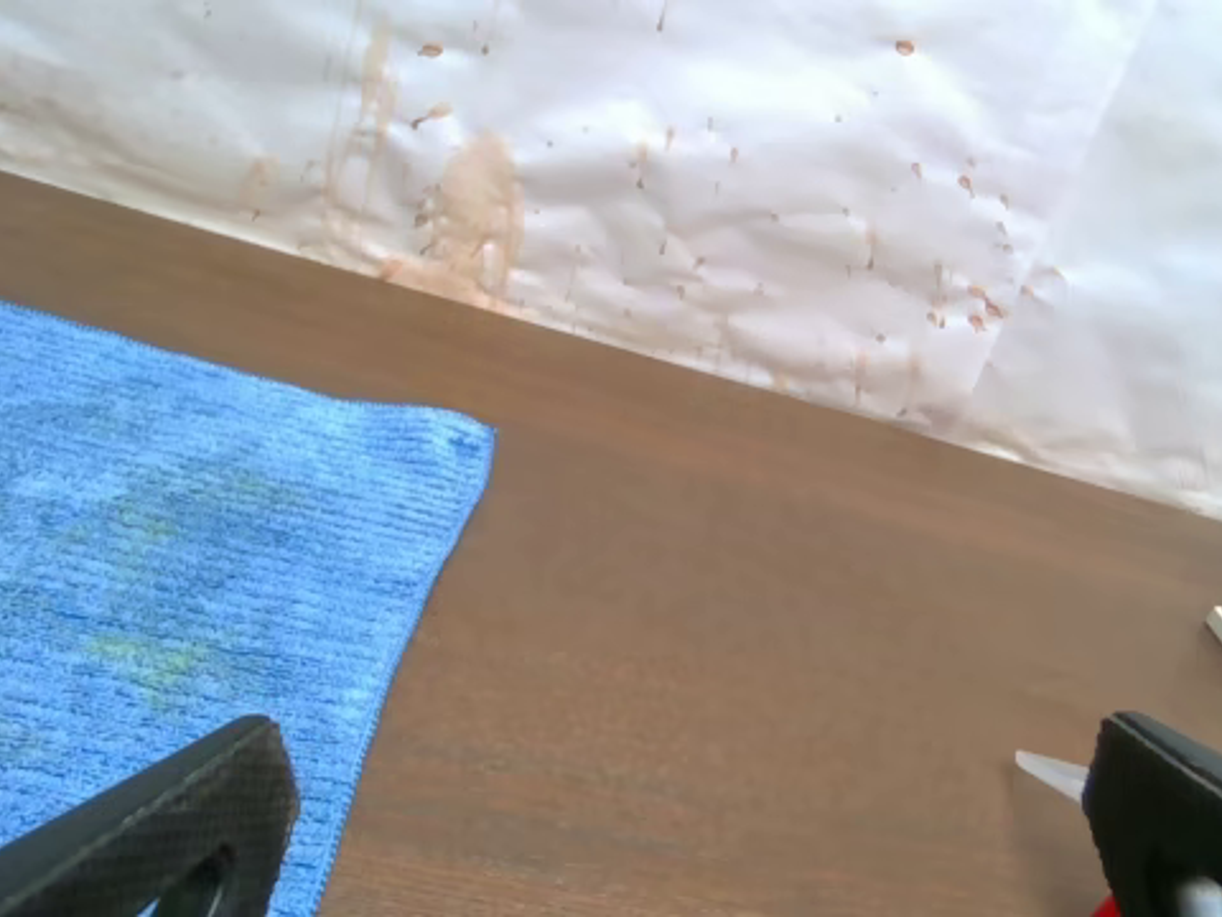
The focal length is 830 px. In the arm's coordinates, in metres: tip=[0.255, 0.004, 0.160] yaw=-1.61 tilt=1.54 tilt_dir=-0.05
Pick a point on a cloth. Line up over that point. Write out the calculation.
Cloth: at (169, 526)
Where the gripper would land: below the image
Error right in the image ≈ -0.174 m
Error up in the image ≈ 0.199 m
Image right, in the arm's axes = (cos(yaw), sin(yaw)) = (cos(-1.61), sin(-1.61)) = (-0.039, -0.999)
Image up, in the arm's axes = (-sin(yaw), cos(yaw)) = (0.999, -0.039)
Move = error right × image right + error up × image up = -0.174 × (-0.039, -0.999) + 0.199 × (0.999, -0.039) = (0.206, 0.166) m
Goal = tip + move = (0.255, 0.004) + (0.206, 0.166) = (0.461, 0.170) m
Length of the move = √(0.206² + 0.166²) = 0.265 m
Lined up before the move (within 0.02 m)? 0.265 ≥ 0.02, so no
